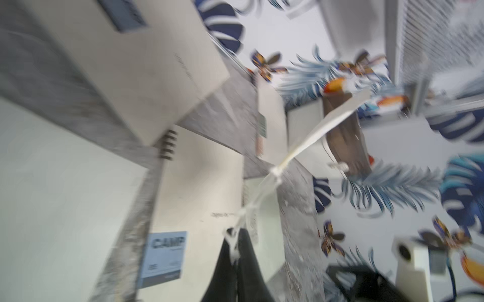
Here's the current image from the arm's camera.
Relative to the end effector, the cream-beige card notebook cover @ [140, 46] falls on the left.
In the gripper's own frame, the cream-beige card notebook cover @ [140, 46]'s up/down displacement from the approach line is 94 mm up.
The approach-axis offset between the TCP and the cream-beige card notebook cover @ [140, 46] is 229 mm.
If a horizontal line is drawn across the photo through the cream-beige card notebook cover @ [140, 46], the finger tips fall below it.
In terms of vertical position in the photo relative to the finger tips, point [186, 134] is further up.
